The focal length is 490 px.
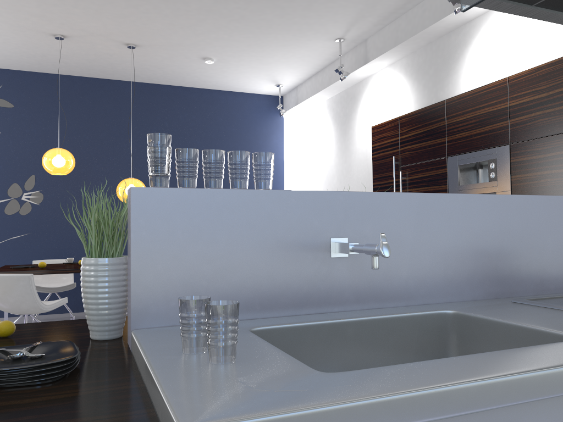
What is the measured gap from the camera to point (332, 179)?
293 inches

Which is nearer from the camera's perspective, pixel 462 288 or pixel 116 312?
pixel 116 312

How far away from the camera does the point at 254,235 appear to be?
4.84 feet

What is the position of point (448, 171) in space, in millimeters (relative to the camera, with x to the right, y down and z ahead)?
(1711, -407, 4984)

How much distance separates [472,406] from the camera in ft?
2.77

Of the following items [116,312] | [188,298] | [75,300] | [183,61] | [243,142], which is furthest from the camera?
[243,142]

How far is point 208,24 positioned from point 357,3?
168cm

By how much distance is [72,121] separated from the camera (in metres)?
7.21

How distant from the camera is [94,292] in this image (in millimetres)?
1429

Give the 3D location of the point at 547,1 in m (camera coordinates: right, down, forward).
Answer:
(1.02, -0.80, 1.88)

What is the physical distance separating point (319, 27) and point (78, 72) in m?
3.71

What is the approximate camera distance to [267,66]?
22.8ft

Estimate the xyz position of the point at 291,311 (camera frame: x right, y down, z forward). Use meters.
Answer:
(0.03, 0.31, 1.51)

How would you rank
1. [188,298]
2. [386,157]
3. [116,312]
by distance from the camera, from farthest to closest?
[386,157] > [116,312] > [188,298]

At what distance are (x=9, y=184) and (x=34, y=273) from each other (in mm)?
2410

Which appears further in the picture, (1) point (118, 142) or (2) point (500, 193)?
(1) point (118, 142)

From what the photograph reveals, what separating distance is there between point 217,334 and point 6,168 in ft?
23.1

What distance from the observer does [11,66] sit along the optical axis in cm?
682

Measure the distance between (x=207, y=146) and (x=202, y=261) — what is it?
22.1ft

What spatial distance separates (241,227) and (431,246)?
705mm

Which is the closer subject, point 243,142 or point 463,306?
point 463,306

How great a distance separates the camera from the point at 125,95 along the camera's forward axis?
7.50 m

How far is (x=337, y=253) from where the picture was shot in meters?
1.58
